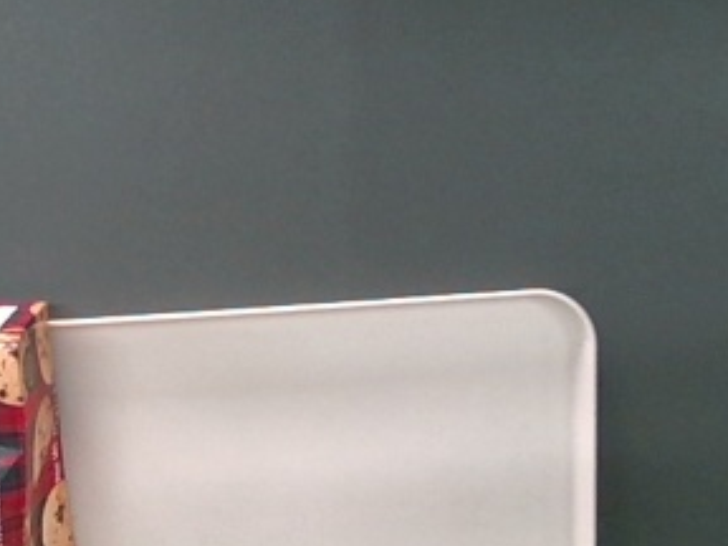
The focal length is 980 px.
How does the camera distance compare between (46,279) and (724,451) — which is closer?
(46,279)

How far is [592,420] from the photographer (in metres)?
0.57

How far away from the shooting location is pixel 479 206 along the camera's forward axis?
548 mm

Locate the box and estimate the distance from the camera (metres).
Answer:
[21, 534], 0.433 metres

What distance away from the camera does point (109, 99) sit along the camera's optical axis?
0.51 metres

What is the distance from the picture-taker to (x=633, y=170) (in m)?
0.56

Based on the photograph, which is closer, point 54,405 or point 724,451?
point 54,405

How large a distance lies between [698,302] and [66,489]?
366 mm

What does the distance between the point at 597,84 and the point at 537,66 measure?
34 millimetres

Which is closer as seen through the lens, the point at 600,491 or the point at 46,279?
the point at 46,279

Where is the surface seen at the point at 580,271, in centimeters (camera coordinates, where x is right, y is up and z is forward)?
(11.6, 0.0, 56.3)

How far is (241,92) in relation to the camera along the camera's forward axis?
518 millimetres

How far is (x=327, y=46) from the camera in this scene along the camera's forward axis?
1.720 ft

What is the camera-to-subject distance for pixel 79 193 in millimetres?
506

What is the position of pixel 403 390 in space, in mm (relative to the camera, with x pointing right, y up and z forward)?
(20, -65, 550)

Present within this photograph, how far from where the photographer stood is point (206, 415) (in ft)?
1.74

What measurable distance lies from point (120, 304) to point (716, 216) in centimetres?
33.1

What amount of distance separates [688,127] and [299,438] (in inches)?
10.60
